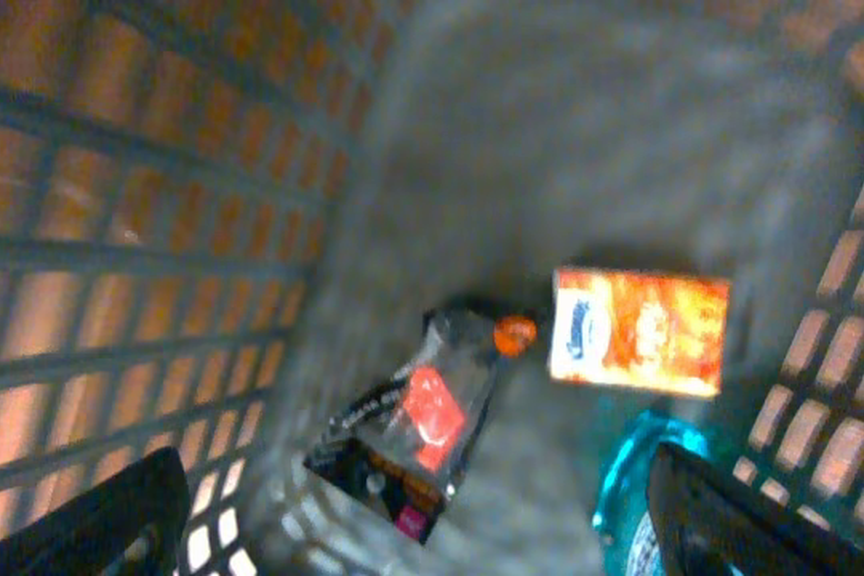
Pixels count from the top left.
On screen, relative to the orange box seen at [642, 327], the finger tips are lower.
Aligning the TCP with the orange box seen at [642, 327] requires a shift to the right.
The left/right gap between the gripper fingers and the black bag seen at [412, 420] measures 4 mm to the left.
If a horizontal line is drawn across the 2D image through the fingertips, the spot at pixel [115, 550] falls below it.
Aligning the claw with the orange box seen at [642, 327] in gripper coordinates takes 100 mm to the right and 46 mm down.
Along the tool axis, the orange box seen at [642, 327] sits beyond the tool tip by 131 mm.
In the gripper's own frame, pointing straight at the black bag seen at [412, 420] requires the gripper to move down.
